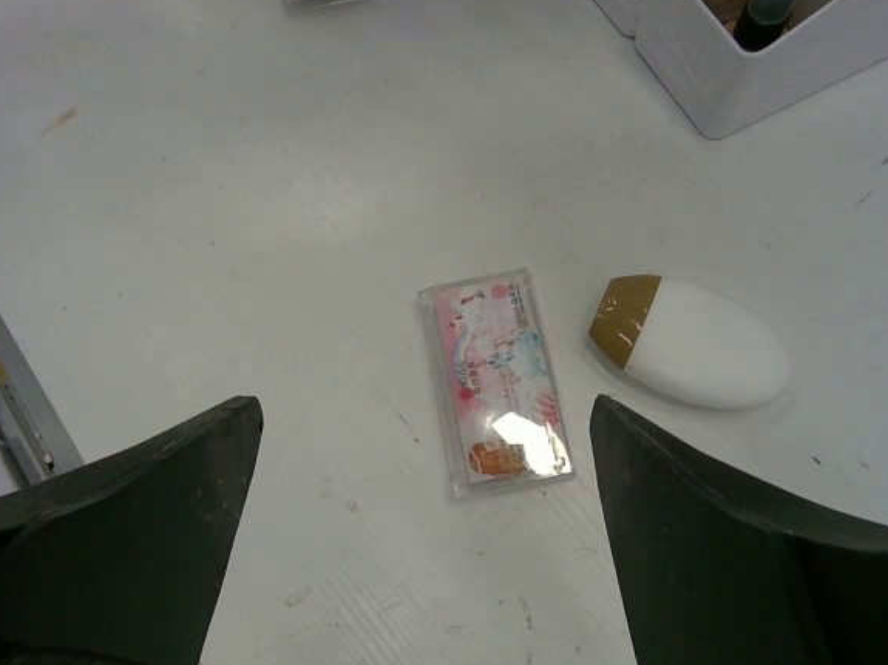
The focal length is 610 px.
After a quarter turn clockwise, is the pink flat packet located at column 494, row 381 above or below the tan dark-capped bottle located at column 766, row 11? Answer: Above
Nudge the tan dark-capped bottle located at column 766, row 11 a little leftward in the picture: are the pink flat packet located at column 494, row 381 and the tan dark-capped bottle located at column 766, row 11 then further apart or closer together? Answer: Closer together
If your eyes travel up the frame, which of the pink flat packet located at column 494, row 381 or the tan dark-capped bottle located at column 766, row 11 is the final one they meet? Answer: The tan dark-capped bottle
